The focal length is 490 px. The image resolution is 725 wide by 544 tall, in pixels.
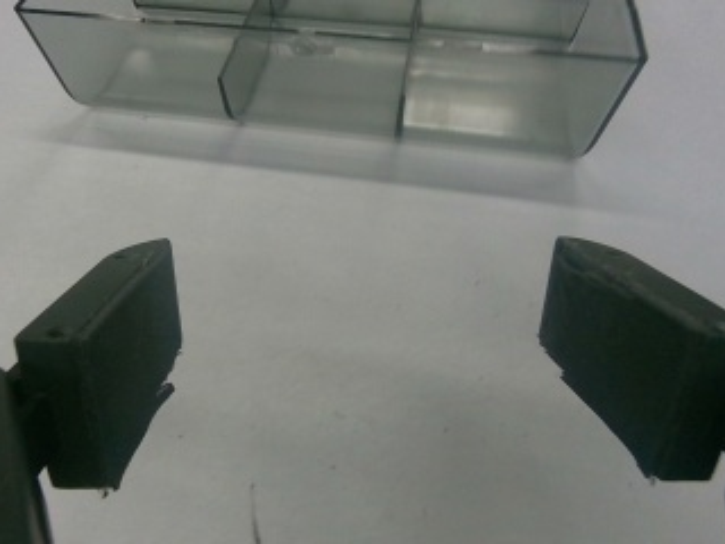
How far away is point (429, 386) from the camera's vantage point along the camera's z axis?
0.425ft

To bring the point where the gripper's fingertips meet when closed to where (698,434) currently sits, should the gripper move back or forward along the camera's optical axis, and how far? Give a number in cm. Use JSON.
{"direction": "back", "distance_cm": 4.1}

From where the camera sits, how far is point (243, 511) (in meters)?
0.112

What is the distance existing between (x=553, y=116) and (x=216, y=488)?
5.56 inches

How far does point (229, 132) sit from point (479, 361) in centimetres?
11.6

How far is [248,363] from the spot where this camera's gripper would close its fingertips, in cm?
3.9

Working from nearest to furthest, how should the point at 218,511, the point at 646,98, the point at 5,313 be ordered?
the point at 218,511
the point at 5,313
the point at 646,98

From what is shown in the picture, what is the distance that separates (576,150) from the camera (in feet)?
0.545

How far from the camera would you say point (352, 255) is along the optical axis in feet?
0.492

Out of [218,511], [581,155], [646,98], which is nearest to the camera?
[218,511]

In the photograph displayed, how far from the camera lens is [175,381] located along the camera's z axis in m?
0.127

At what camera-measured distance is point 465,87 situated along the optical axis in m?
0.148

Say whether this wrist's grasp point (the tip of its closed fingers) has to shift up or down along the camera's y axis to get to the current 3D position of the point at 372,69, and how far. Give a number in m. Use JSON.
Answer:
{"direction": "up", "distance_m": 0.069}

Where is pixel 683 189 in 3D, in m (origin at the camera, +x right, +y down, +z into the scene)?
(0.105, -0.027, 0.169)

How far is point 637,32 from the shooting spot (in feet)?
0.452

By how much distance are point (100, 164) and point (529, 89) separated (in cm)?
14.2

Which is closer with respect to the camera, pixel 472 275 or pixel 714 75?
pixel 472 275

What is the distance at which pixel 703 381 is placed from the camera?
0.226ft

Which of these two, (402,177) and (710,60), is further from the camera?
(710,60)

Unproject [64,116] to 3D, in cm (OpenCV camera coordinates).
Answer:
(-11.3, -5.9, 17.8)

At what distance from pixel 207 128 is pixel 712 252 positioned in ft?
0.558

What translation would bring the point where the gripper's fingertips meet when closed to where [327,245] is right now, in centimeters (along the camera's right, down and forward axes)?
(-1.1, -1.7, 3.9)

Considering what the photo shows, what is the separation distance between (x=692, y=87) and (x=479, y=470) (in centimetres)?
17.0

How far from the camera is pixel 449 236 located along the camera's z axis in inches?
6.10

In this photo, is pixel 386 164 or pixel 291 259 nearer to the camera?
pixel 291 259

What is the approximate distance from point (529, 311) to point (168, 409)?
0.102 meters

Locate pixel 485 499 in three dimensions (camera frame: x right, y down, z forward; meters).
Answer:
(0.028, 0.053, 0.116)
